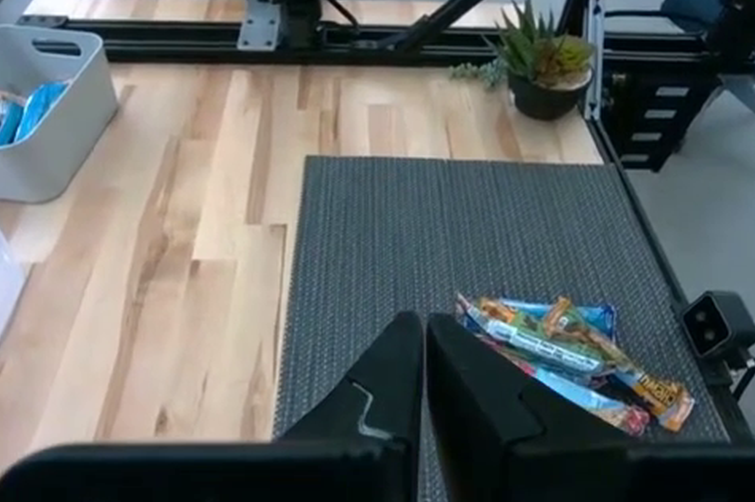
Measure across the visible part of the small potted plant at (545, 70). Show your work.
Real size: about 12.2 cm
Endpoints: (499, 33), (579, 98)
Apparent size = sqrt((579 - 499)^2 + (98 - 33)^2) = 103 px
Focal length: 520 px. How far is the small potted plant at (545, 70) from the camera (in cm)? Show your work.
Depth = focal length * real size / apparent size = 520 * 12.2 / 103 = 61.6 cm
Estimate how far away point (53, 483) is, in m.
0.035
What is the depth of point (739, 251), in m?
1.594
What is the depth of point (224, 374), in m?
0.418
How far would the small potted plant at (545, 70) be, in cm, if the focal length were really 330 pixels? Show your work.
Depth = focal length * real size / apparent size = 330 * 12.2 / 103 = 39.1 cm
